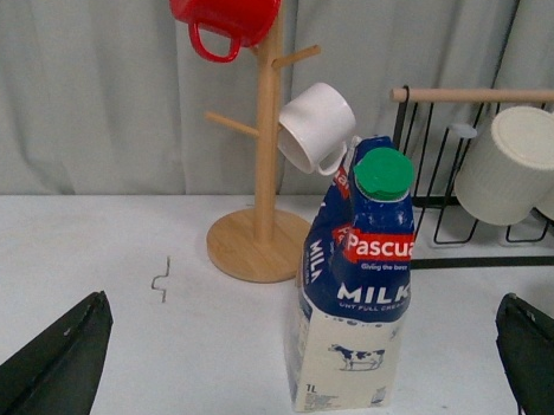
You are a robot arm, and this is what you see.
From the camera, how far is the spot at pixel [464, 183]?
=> It's 491 mm away.
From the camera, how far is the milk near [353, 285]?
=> It's 278 mm away.
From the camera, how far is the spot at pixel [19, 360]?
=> It's 75 mm away.
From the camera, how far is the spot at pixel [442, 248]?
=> It's 545 mm away.
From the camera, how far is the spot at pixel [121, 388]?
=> It's 374 mm away.
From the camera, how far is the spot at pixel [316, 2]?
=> It's 462 mm away.
